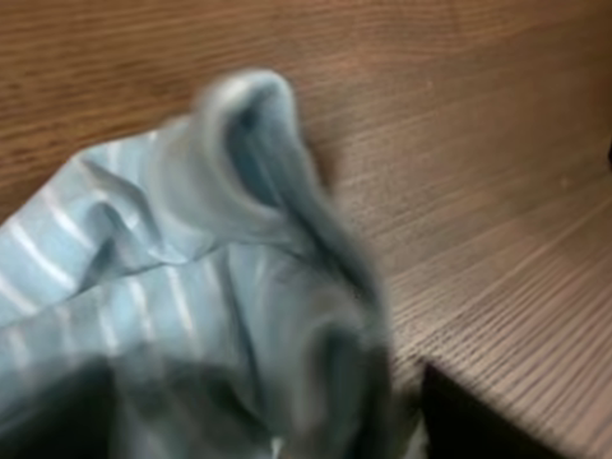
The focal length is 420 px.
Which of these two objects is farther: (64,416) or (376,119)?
(376,119)

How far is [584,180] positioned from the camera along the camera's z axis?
0.28m

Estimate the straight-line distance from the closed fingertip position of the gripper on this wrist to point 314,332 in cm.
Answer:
4.1

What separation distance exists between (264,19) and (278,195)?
70 mm

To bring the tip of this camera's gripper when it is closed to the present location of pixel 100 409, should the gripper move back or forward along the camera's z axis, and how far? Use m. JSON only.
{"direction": "back", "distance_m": 0.020}

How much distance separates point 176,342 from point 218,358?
0.050ft

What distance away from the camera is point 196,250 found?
0.13m

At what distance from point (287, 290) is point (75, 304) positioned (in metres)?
0.07

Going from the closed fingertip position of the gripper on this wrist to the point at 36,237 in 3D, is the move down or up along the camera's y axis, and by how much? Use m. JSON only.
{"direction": "up", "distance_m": 0.032}

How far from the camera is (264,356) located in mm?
136

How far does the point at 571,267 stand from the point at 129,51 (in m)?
0.27

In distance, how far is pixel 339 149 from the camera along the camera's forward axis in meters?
0.18

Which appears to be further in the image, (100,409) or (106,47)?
(106,47)

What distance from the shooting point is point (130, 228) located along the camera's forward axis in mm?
121

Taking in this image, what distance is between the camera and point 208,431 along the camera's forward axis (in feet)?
0.43

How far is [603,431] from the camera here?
0.27m

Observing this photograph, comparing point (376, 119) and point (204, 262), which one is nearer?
point (204, 262)

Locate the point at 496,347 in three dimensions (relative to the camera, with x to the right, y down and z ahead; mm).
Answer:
(98, 61, 221)

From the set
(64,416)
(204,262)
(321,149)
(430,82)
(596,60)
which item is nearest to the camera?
(64,416)

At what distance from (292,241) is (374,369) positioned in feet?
0.22

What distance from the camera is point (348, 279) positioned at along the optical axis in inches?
6.74

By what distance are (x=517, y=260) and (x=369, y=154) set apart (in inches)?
4.42

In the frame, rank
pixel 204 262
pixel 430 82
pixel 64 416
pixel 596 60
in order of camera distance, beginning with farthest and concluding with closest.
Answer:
pixel 596 60, pixel 430 82, pixel 204 262, pixel 64 416

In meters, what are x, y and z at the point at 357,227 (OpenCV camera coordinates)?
(0.022, -0.001, 0.178)

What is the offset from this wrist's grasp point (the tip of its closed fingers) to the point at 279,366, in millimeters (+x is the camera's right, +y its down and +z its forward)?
(0, 11, 40)

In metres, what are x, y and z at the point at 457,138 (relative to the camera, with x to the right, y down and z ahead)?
(0.076, -0.046, 0.216)

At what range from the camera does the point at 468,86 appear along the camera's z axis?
0.22 m
